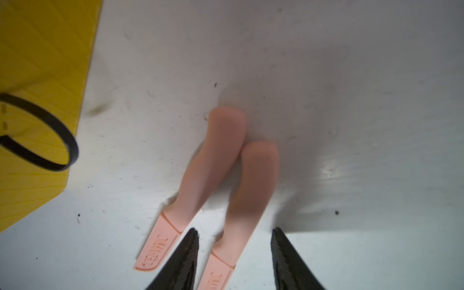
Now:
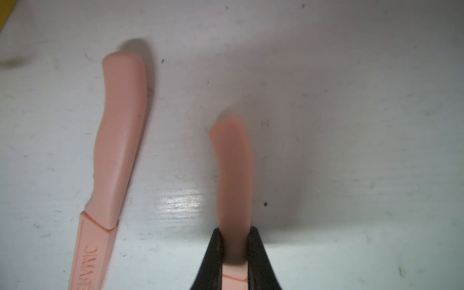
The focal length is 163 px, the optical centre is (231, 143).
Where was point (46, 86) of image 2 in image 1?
[125, 124]
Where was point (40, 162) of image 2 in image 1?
[131, 182]
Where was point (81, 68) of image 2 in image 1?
[148, 105]
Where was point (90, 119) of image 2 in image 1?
[161, 146]
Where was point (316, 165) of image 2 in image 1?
[407, 173]
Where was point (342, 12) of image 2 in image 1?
out of view
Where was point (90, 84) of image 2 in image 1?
[157, 117]
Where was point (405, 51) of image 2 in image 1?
out of view
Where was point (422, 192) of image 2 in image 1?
out of view
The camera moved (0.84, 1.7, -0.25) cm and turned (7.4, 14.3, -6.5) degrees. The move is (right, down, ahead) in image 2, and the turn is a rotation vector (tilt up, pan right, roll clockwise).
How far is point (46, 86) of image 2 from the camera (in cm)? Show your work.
Same point in image 1: (125, 124)
Lens distortion: small
With the camera's turn undone = (125, 124) rotated by (-7.4, -14.3, 6.5) degrees = (59, 126)
Disparity in y = 126 - 86 = 40 px
Pixels from centre = 126 - 143 = -17 px
Depth = (focal length * move down - pixels from centre * move ahead) / disparity = (163 * 1.7 - (-17) * (-0.25)) / 40 = (277.1 - 4.25) / 40 = 272.85 / 40 = 6.8 cm
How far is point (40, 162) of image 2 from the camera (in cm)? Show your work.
Same point in image 1: (131, 182)
Lens distortion: small
With the camera's turn undone = (131, 182) rotated by (-7.4, -14.3, 6.5) degrees = (50, 199)
Disparity in y = 199 - 162 = 37 px
Pixels from centre = 199 - 143 = 56 px
Depth = (focal length * move down - pixels from centre * move ahead) / disparity = (163 * 1.7 - 56 * (-0.25)) / 37 = (277.1 - (-14)) / 37 = 291.1 / 37 = 7.9 cm
